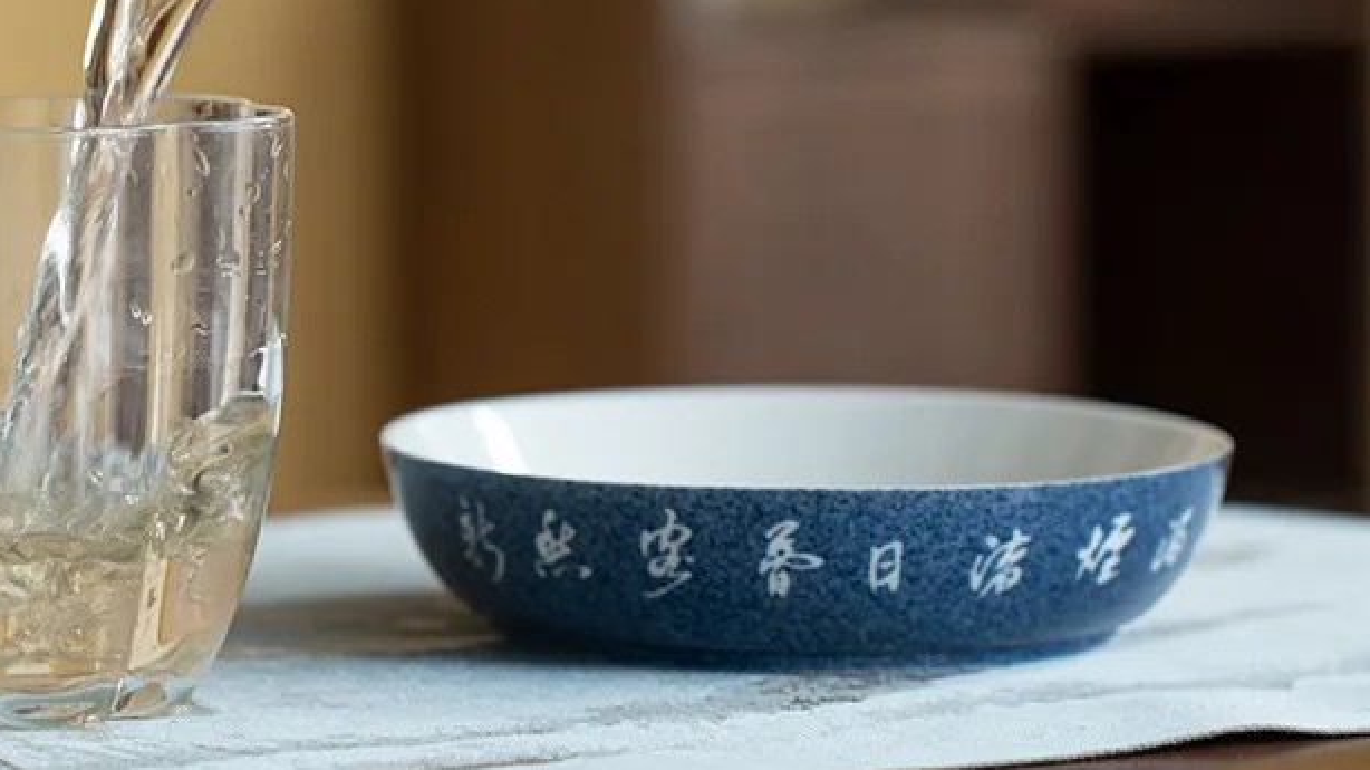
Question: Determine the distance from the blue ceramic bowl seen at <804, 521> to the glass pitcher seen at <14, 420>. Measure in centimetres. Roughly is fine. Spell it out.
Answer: thirteen centimetres

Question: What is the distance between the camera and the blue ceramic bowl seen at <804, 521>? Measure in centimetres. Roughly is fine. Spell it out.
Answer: seventy-eight centimetres

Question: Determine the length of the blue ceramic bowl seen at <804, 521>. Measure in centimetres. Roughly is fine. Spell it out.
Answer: fourteen centimetres

